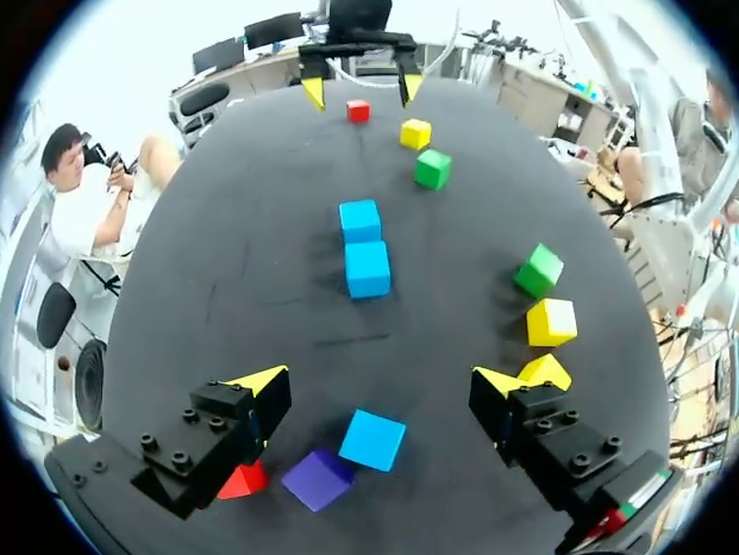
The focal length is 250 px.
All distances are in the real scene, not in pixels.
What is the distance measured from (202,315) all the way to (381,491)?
0.667ft

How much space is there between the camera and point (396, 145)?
30.7cm

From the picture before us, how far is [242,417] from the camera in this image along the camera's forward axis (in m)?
0.06

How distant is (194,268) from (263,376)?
19.7 centimetres

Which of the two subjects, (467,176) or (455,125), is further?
(455,125)

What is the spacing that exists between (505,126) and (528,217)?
0.26 m

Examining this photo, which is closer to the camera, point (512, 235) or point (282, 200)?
point (512, 235)

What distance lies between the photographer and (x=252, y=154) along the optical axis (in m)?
0.32

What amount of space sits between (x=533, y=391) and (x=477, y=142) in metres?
0.37

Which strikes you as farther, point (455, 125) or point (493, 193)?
point (455, 125)

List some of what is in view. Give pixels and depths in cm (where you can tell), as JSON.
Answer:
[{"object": "red cube", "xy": [240, 479]}, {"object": "purple cube", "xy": [317, 479], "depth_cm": 10.4}]

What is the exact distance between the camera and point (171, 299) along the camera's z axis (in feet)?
0.65

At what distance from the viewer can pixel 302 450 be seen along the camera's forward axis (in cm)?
13.7

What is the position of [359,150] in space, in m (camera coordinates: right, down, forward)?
(-0.014, -0.168, 0.303)

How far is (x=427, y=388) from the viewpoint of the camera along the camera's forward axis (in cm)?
15.7

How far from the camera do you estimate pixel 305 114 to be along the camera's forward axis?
383 millimetres

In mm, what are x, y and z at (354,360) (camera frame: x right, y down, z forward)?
(-11, 58, 170)

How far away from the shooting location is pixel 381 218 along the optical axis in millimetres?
237
